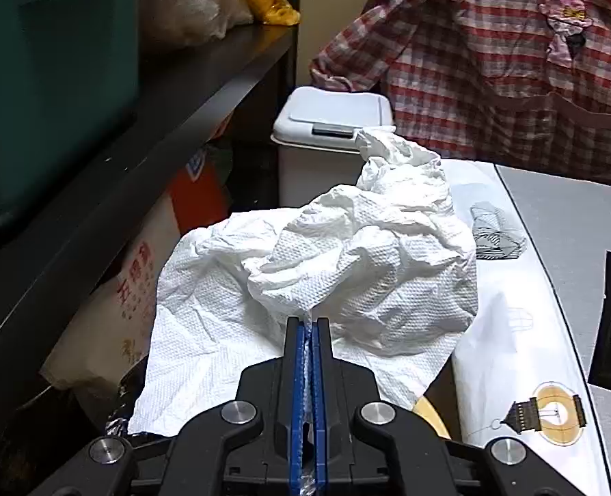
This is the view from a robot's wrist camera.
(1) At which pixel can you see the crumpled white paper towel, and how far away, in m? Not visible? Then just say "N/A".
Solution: x=329, y=272, 0.117m
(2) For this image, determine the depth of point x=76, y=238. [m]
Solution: Around 0.204m
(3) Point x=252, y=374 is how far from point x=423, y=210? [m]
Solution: Around 0.068m
